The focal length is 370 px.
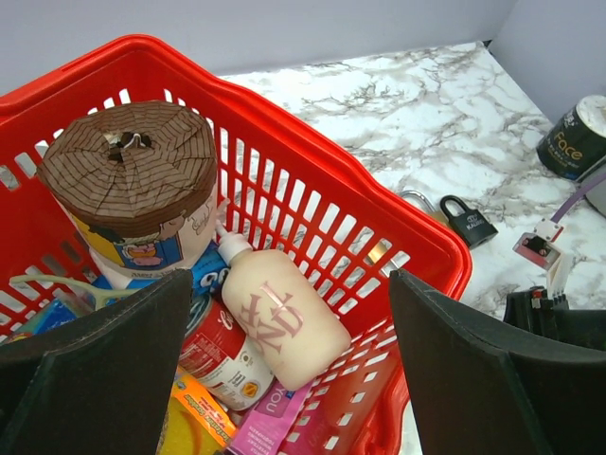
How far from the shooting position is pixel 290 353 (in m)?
0.317

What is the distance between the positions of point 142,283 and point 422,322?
0.289m

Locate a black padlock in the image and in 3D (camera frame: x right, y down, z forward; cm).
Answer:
(467,218), at (23.4, -2.0, 53.6)

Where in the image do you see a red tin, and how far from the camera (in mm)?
[222, 355], 331 mm

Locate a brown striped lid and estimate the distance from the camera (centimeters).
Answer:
(133, 166), 24.9 centimeters

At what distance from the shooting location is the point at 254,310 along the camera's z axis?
1.071ft

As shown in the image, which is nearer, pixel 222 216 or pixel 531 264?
pixel 222 216

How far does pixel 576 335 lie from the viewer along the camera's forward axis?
1.095ft

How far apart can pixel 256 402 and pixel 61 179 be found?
0.829 feet

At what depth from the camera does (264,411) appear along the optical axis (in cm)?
34.1

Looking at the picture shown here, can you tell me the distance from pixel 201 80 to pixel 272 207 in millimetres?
120

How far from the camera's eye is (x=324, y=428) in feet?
0.805

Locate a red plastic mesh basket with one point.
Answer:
(284,135)

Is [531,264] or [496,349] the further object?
[531,264]

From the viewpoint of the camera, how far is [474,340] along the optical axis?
0.257 feet

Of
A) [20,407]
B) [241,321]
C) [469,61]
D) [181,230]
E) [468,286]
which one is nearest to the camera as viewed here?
[20,407]

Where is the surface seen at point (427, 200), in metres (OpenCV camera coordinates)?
(0.187, -0.048, 0.569)

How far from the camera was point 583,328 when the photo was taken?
13.07 inches

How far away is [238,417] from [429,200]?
15.99 inches

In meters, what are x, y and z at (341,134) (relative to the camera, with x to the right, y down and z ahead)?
(0.059, -0.161, 0.611)

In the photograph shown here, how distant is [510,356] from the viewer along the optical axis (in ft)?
0.209
